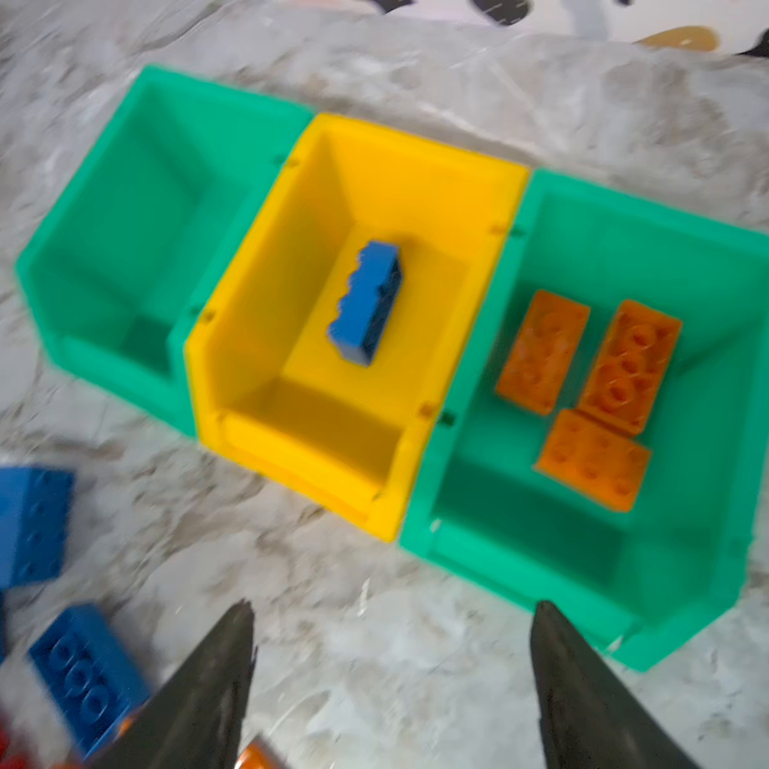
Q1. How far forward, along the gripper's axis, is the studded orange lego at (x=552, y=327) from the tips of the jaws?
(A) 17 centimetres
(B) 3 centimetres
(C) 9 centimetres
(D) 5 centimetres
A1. A

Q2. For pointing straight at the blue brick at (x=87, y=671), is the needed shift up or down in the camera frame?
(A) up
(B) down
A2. B

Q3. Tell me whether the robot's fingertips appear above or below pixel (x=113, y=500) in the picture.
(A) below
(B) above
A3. A

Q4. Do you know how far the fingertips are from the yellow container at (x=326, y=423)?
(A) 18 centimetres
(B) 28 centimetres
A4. A

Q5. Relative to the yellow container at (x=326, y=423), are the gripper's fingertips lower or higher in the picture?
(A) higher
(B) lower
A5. B

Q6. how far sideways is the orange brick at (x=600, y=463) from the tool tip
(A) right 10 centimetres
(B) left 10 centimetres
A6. A

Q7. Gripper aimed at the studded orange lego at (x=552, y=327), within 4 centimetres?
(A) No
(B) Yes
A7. A

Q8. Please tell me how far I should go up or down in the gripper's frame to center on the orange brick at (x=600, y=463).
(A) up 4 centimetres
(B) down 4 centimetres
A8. B

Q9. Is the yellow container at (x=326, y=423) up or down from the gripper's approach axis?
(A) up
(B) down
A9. B

